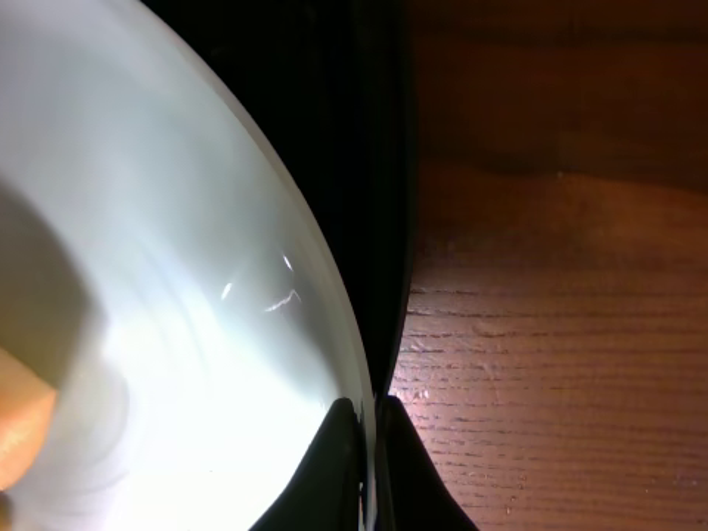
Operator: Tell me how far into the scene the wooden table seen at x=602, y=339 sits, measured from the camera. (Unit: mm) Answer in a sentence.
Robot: The wooden table seen at x=602, y=339 lies at roughly 116 millimeters from the camera.
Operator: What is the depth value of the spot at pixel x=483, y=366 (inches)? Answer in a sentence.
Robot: The distance from the camera to the spot at pixel x=483, y=366 is 4.8 inches.
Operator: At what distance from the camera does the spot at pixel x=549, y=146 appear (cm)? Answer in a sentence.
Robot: The spot at pixel x=549, y=146 sits 10.1 centimeters from the camera.
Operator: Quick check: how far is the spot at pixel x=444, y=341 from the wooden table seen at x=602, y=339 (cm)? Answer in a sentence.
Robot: The segment joining the spot at pixel x=444, y=341 and the wooden table seen at x=602, y=339 has a length of 3.8 centimeters.
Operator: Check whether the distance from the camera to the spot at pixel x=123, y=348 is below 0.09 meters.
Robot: No
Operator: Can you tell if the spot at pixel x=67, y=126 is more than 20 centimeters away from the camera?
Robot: No
